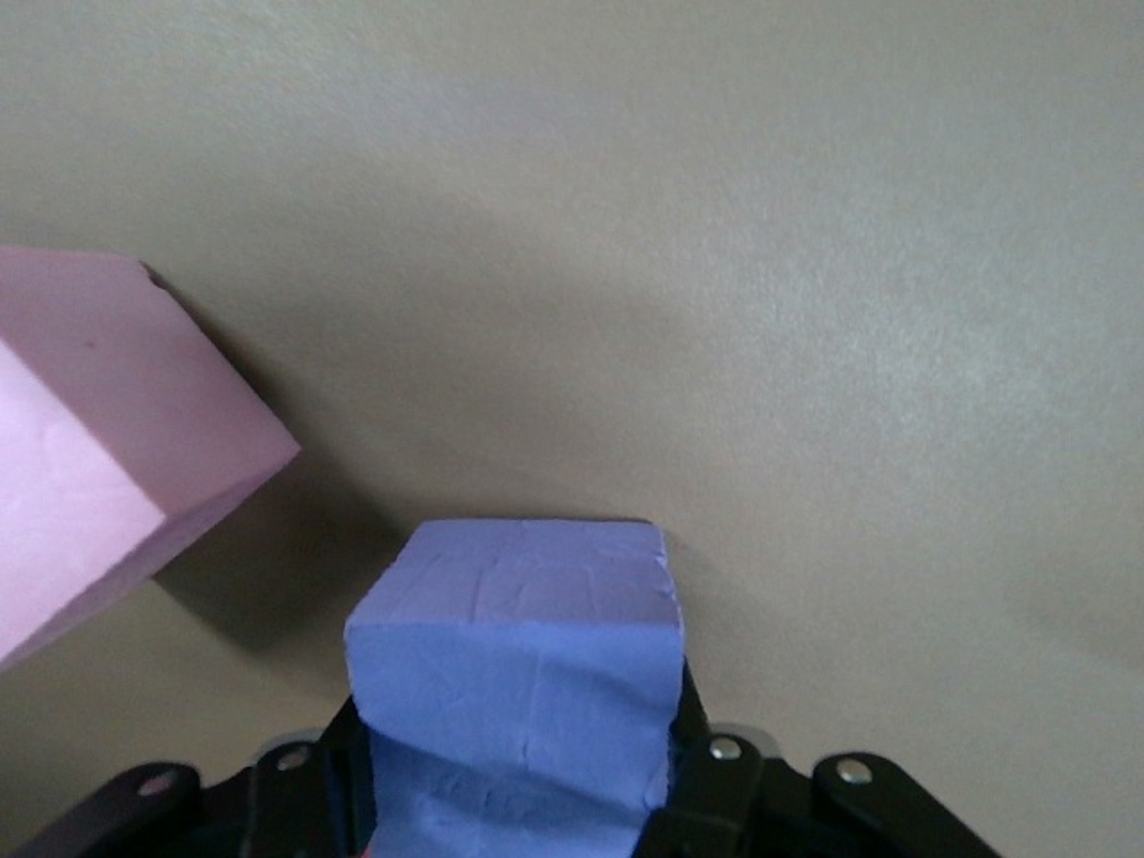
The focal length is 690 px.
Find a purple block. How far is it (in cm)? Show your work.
Location: (513, 651)
Edges: (354, 689), (680, 689)
Apparent size = 680 - 354 = 326 px
Real size ≈ 5.8 cm
Distance from the camera = focal length × real size / apparent size = 690 × 5.8 / 326 = 12.3 cm
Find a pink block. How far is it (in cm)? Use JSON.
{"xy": [136, 437], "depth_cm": 12.5}
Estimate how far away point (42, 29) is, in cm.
15.9
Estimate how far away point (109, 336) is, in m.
0.138
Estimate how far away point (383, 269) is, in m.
0.165
